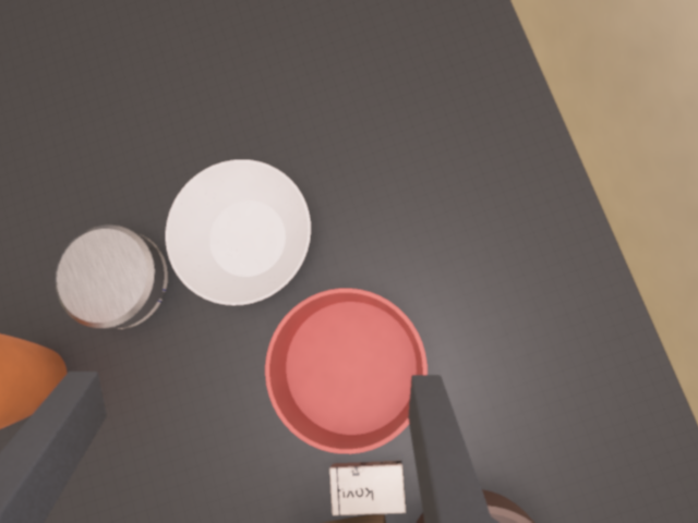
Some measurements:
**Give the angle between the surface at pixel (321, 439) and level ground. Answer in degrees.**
~86°.

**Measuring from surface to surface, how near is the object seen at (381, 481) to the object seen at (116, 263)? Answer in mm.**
~195 mm.

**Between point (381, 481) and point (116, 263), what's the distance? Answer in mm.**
~271 mm.

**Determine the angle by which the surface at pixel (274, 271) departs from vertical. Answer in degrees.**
~42°.

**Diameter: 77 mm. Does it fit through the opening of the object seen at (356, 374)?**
Yes.

